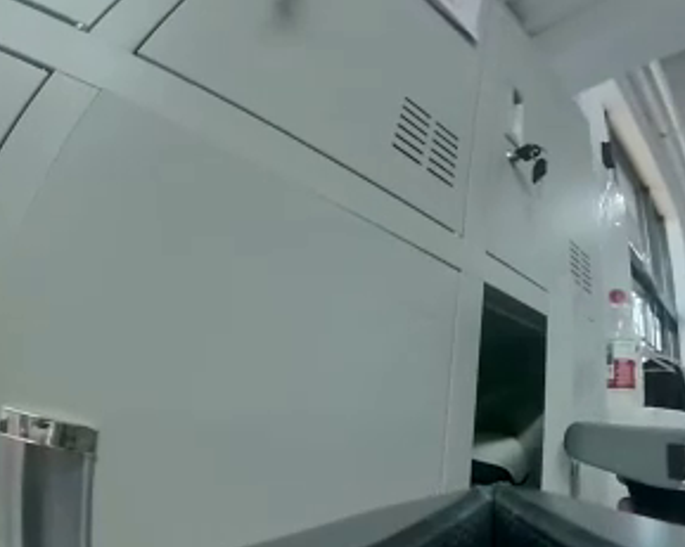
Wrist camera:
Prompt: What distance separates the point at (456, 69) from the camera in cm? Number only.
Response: 35.3

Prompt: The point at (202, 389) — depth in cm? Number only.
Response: 17.5

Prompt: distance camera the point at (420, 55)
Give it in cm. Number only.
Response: 32.6

